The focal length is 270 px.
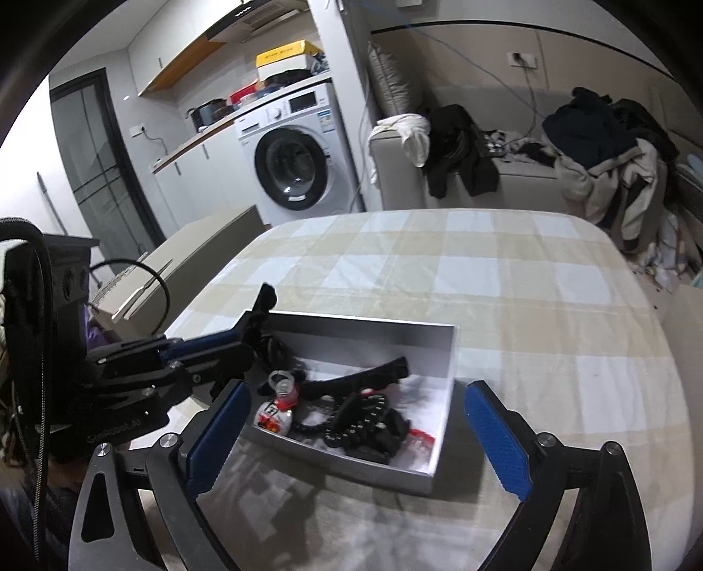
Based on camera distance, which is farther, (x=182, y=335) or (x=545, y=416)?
(x=182, y=335)

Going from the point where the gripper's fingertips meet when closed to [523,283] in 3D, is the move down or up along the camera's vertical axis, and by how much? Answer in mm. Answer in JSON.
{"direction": "up", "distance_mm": 61}

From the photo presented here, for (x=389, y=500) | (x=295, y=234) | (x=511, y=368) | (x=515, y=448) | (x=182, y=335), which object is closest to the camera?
(x=515, y=448)

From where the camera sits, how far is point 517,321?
230 mm

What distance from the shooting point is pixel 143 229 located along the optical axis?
1.707 meters

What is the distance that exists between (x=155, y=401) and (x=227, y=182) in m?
1.855

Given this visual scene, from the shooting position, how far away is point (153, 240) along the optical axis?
1815mm

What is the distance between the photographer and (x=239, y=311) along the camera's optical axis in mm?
354

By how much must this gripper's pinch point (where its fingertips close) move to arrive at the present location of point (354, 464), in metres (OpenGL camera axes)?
(-0.004, -0.044, 0.010)

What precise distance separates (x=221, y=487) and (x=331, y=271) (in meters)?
0.297

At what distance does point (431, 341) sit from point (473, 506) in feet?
0.393

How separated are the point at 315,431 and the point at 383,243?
28.9cm

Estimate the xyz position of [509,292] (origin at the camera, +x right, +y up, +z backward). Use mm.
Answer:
(162, 13, -261)

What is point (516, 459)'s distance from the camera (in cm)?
6.3

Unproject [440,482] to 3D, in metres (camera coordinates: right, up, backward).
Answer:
(0.054, -0.118, -0.147)

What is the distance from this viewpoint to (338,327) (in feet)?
0.673

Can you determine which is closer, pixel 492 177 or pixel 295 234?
pixel 295 234

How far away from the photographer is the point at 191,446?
0.063 meters

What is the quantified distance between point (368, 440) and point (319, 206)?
137.1 cm

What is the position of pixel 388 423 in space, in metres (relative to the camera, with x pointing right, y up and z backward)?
(0.018, -0.075, -0.161)

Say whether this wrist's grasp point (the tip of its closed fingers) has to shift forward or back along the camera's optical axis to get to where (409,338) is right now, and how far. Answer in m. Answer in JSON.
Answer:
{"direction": "forward", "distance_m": 0.058}

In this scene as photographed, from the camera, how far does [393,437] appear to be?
15.7 cm

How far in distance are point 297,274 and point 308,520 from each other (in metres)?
0.320

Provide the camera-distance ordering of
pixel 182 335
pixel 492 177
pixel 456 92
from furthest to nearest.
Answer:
pixel 456 92 > pixel 492 177 > pixel 182 335

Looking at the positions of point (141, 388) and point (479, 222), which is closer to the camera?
point (141, 388)

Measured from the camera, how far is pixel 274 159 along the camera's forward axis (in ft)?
4.196

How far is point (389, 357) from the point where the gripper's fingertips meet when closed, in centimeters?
8.4
